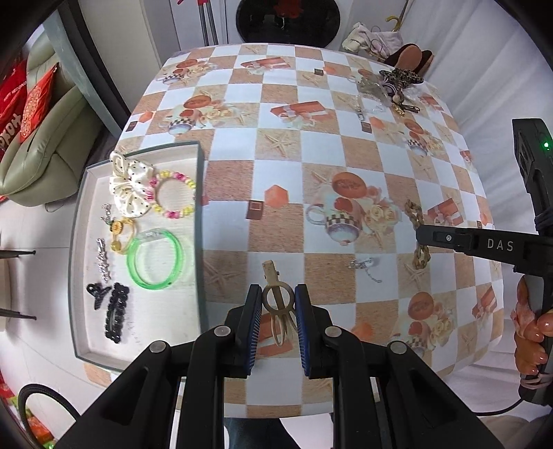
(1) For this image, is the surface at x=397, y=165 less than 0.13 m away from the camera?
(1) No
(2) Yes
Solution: 1
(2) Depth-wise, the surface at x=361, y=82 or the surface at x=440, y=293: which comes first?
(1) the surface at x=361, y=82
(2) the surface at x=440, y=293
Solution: 2
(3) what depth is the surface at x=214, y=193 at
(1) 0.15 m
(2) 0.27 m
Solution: 2
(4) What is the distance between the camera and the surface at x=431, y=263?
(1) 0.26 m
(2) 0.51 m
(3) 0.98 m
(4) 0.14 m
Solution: 1
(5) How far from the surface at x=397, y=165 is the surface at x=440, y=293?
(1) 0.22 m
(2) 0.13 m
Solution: 1
